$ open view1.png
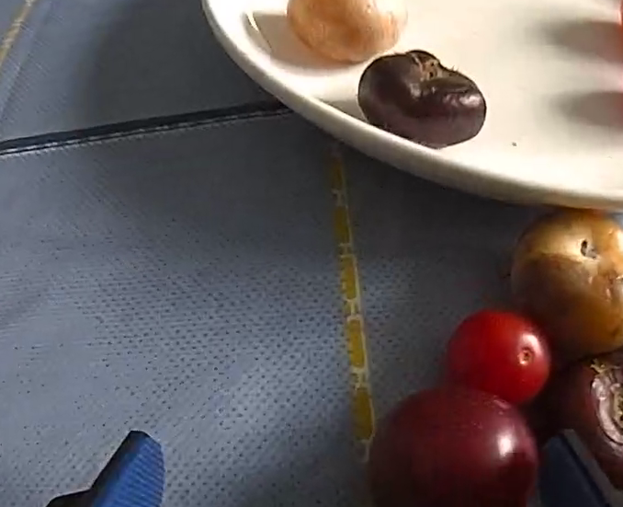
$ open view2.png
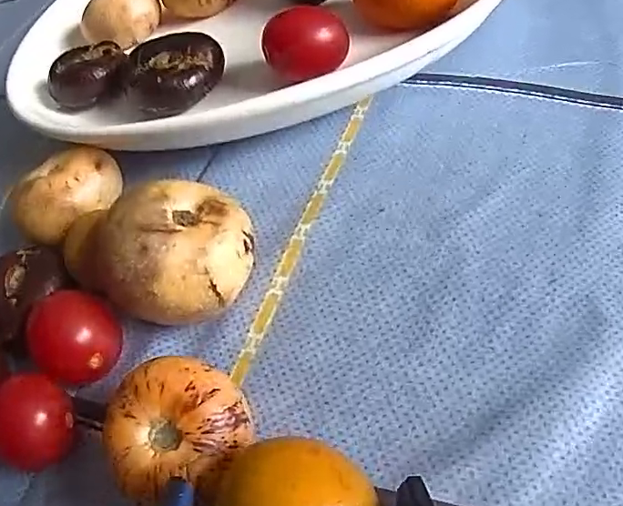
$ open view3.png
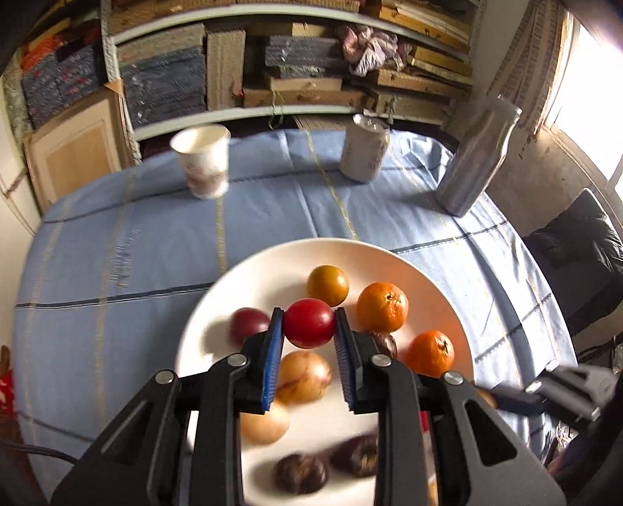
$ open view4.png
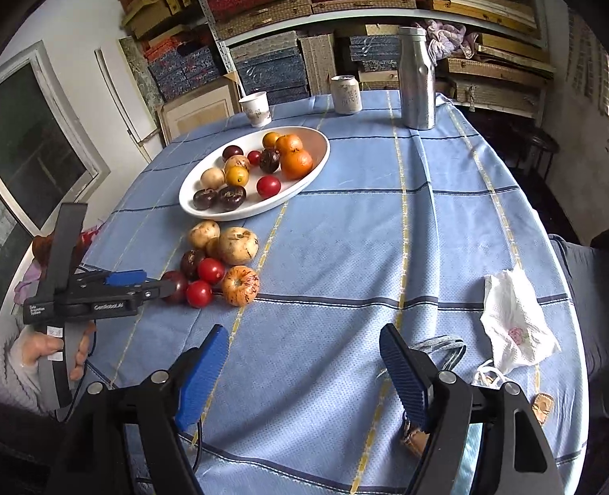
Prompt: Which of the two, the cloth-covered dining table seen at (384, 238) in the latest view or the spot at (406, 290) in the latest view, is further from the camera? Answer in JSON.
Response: {"result": "cloth-covered dining table seen at (384, 238) in the latest view"}

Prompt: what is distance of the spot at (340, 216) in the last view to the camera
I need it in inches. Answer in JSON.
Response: {"result_in": 11.7}

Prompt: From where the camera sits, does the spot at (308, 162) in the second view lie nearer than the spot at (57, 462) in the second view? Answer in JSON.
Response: {"result": false}

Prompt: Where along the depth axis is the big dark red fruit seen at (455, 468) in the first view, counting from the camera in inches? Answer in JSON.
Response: {"result_in": 4.4}

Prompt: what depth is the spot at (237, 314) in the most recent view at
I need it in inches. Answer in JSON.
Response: {"result_in": 9.5}

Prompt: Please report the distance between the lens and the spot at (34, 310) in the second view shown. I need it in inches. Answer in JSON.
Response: {"result_in": 6.3}

